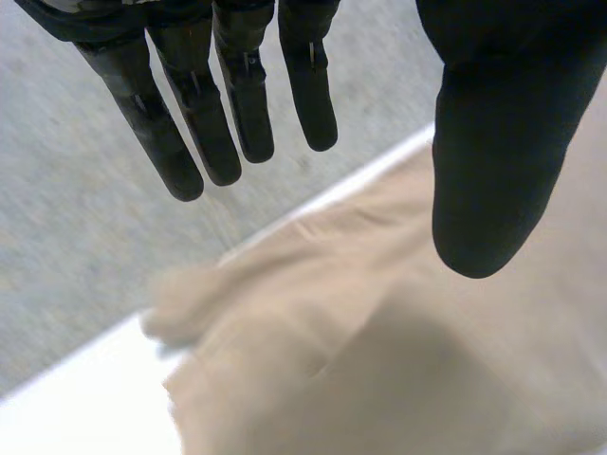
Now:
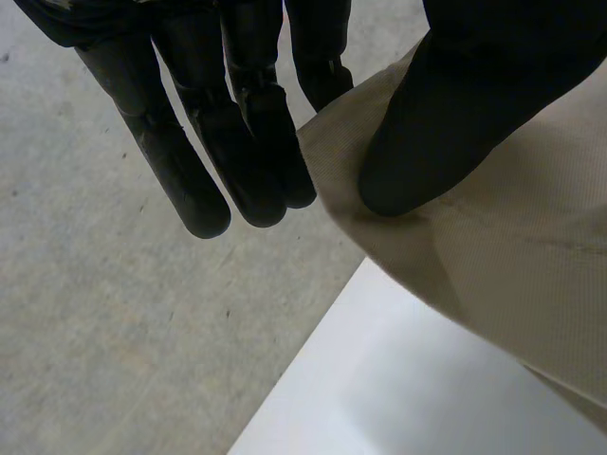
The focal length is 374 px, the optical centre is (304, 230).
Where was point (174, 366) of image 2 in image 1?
[32, 292]
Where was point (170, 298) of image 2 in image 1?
[50, 241]
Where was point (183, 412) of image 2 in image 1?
[26, 329]
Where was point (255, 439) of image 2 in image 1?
[76, 362]
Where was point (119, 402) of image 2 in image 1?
out of view
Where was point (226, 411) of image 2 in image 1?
[62, 338]
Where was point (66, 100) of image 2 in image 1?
[20, 59]
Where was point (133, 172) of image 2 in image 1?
[57, 136]
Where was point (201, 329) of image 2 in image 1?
[66, 272]
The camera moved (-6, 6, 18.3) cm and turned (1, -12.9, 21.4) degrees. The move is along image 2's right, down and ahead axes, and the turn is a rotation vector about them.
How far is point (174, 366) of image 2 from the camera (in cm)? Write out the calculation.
In image 1: (32, 292)
Lens distortion: small
Corrected for the turn = (32, 292) rotated by (-1, 12.9, -21.4) degrees = (178, 362)
Parallax in x = 178 - 174 = 4 px, too small to triangulate
Estimated depth: about 43.6 cm
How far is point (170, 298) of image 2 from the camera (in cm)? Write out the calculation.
In image 1: (50, 241)
Lens distortion: small
Corrected for the turn = (50, 241) rotated by (-1, 12.9, -21.4) degrees = (176, 314)
Parallax in y = 314 - 298 = 16 px
Pixels from centre = 314 - 230 = 84 px
Depth = (focal length * move down - pixels from centre * move ahead) / parallax = (374 * 6 - 84 * 18.3) / 16 = (2244 - 1537.2) / 16 = 706.8 / 16 = 44.2 cm
